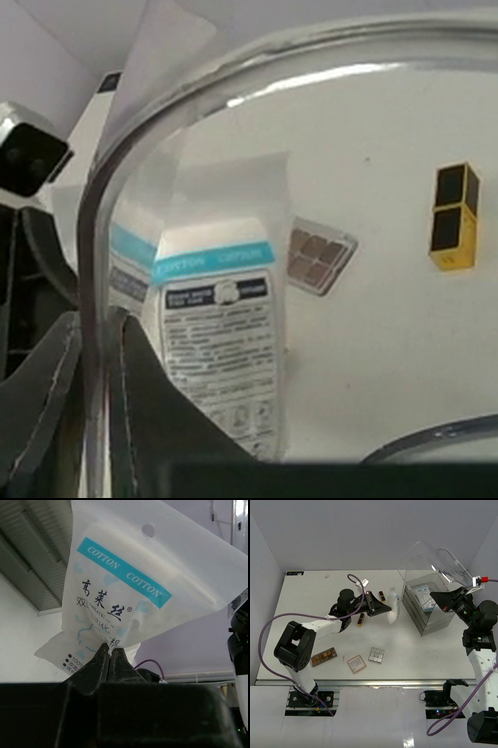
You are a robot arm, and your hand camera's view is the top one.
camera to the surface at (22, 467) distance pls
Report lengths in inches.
Approximately 3.1 inches.
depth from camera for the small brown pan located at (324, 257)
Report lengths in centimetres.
Approximately 61.4 centimetres.
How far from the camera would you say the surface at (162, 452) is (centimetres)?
Approximately 8.1 centimetres.
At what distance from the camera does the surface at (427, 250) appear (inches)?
Approximately 22.2 inches.
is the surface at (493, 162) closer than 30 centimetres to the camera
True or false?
False.
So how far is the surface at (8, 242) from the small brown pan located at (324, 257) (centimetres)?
Approximately 29.9 centimetres.
